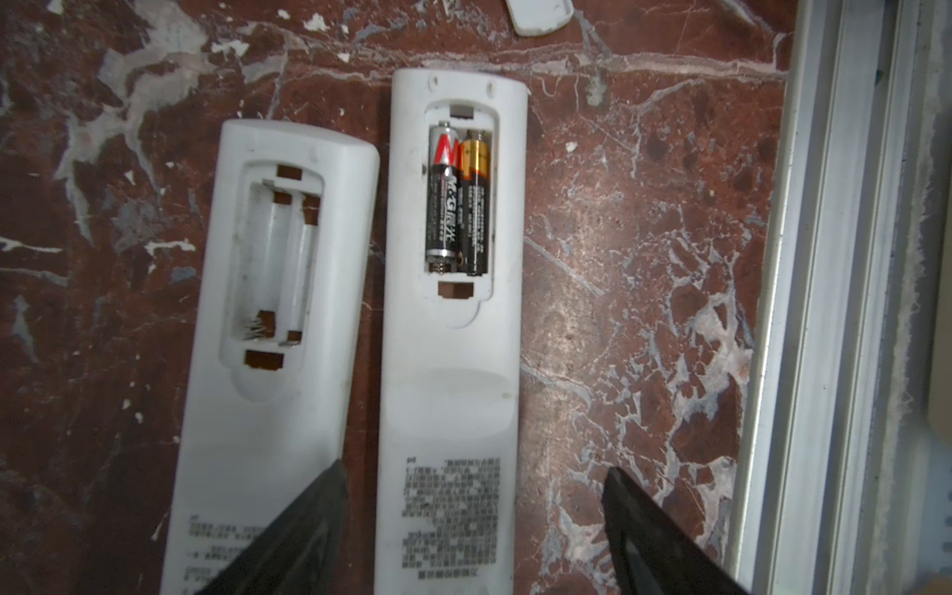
Q: If you nudge a selection box from the empty remote at pixel (268, 422) to the loaded remote at pixel (452, 412) on this image using arrow keys, do you press left or right?
A: Right.
Q: If the loaded remote at pixel (452, 412) stays put and the empty remote at pixel (268, 422) is nudged sideways toward it, is the empty remote at pixel (268, 422) nudged left or right?
A: Right.
